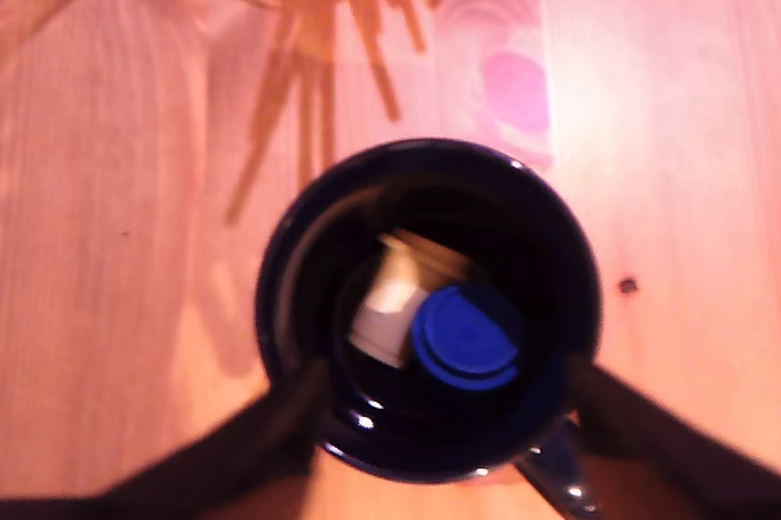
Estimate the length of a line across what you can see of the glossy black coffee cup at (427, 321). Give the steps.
Physical size ~ 8.0 cm
Edges: (425, 482), (430, 140)
Size in the image = sqrt((430 - 425)**2 + (482 - 140)**2) = 342 px
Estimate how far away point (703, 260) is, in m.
0.251
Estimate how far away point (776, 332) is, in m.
0.246
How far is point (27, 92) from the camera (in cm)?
25.9
